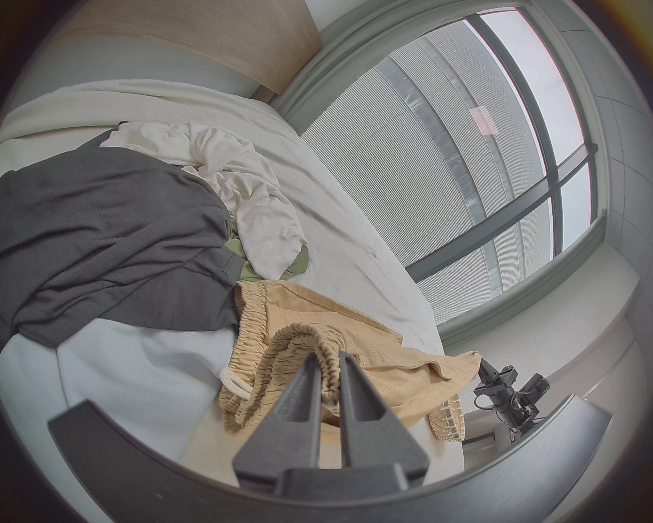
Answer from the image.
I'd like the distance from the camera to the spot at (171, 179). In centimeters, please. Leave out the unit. 12.9
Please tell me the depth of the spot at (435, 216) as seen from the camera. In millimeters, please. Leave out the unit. 1157
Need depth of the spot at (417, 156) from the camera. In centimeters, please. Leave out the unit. 95.1
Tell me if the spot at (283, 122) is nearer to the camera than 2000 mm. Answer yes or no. Yes
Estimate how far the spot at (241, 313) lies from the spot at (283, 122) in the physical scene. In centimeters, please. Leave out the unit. 97.9
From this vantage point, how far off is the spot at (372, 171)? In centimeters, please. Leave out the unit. 105.0
